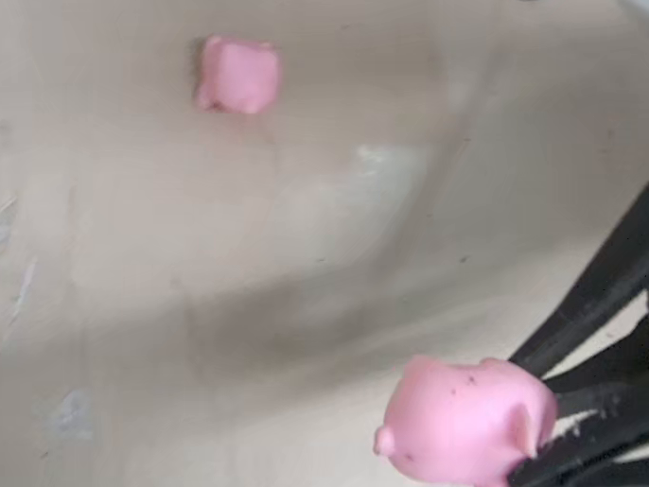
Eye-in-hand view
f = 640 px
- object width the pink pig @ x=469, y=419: 1.5 inches
